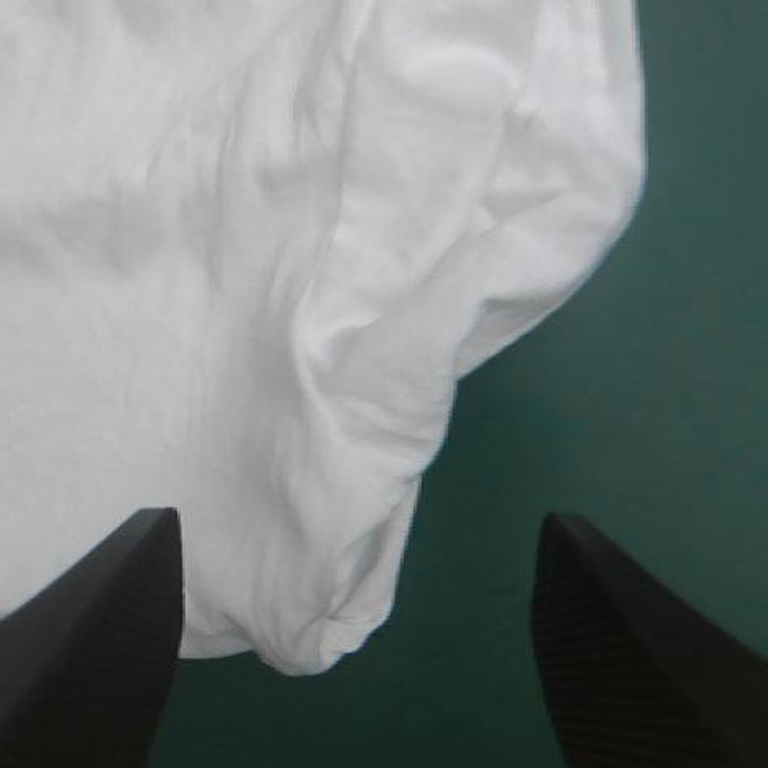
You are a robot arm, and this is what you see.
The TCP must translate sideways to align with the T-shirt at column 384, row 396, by 0.4 inches right.
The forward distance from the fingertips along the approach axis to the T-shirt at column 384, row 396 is 4.8 inches.
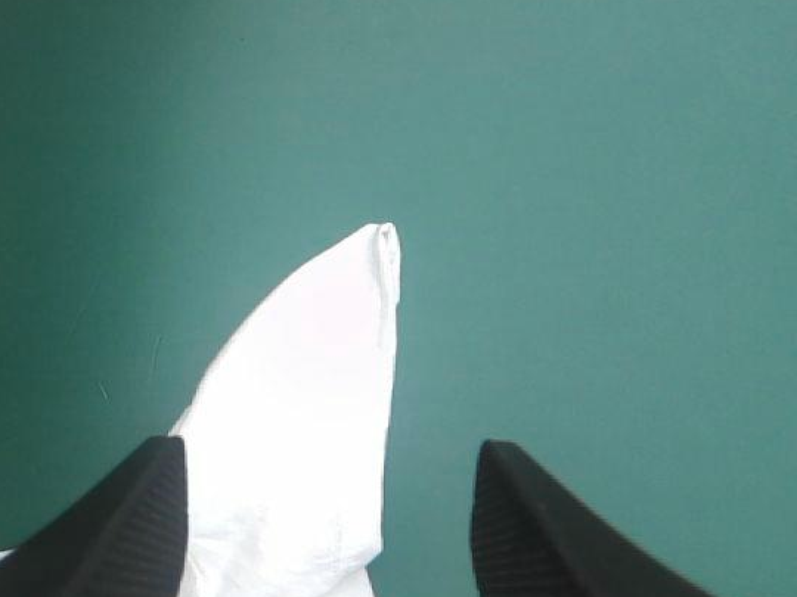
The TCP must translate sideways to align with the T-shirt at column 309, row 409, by 0.3 inches left.
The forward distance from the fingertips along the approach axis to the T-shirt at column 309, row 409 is 8.2 inches.
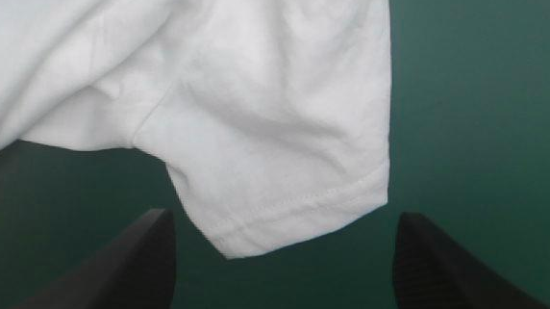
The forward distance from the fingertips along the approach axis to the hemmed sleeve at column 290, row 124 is 3.4 inches.
